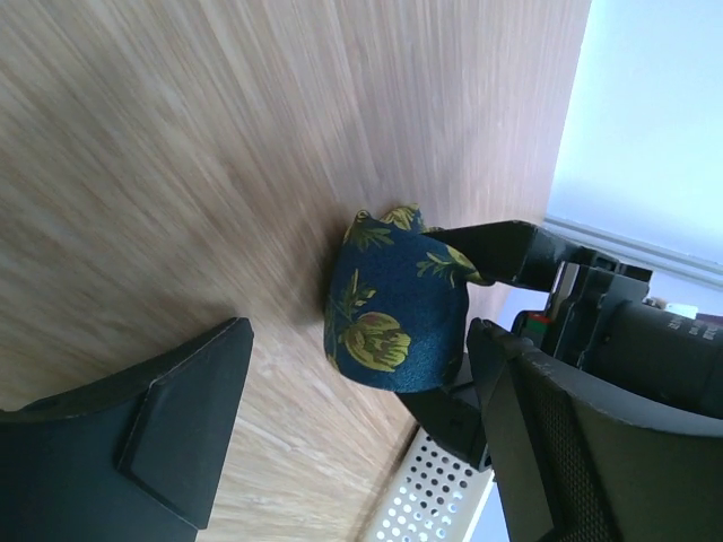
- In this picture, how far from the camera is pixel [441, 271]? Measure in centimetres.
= 15
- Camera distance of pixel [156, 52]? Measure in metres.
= 0.09
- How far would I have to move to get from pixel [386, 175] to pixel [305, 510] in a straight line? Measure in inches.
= 8
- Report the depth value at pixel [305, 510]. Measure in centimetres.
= 27
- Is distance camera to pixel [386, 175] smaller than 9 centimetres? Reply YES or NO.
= NO
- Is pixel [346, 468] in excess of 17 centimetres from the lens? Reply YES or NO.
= YES
